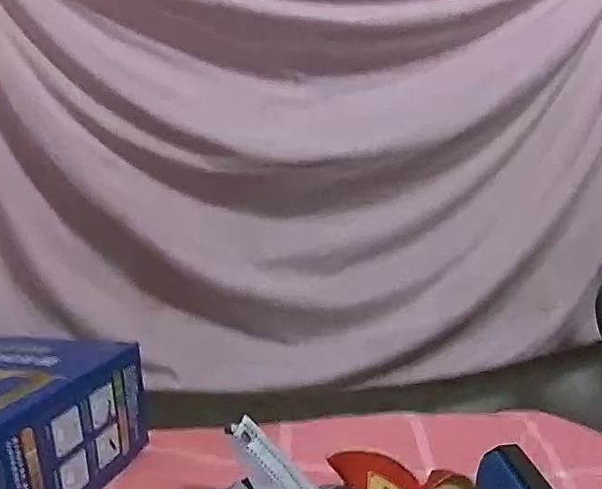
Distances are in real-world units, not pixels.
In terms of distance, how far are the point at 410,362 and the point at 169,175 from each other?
2.058 feet

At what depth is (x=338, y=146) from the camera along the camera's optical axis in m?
1.092

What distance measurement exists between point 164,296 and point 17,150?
42.8 cm

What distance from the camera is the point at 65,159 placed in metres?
1.029

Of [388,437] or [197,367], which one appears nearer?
[388,437]

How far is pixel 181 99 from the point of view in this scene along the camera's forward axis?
1061mm

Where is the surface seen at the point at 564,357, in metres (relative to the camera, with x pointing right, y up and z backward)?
(0.648, -0.259, -1.241)

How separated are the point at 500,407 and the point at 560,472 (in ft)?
3.182

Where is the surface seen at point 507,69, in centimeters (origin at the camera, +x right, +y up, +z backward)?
(44.8, 37.9, -111.2)

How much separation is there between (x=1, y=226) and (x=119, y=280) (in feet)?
0.891

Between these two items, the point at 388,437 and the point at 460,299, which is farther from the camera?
the point at 460,299

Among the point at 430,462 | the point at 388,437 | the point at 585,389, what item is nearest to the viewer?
the point at 430,462

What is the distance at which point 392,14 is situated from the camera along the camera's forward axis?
108.1cm

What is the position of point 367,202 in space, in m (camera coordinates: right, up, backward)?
(0.135, 0.084, -1.125)

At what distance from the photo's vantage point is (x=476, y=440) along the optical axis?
1.334 feet

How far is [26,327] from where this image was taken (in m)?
1.048

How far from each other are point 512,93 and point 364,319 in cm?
57.4

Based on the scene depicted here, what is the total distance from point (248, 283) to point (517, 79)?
0.716 m

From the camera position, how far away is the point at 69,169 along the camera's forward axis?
103.2 cm

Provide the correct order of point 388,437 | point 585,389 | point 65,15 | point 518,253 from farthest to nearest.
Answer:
point 585,389, point 518,253, point 65,15, point 388,437

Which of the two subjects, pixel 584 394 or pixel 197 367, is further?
pixel 584 394

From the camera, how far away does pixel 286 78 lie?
3.622ft

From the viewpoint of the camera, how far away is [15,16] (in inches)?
39.32
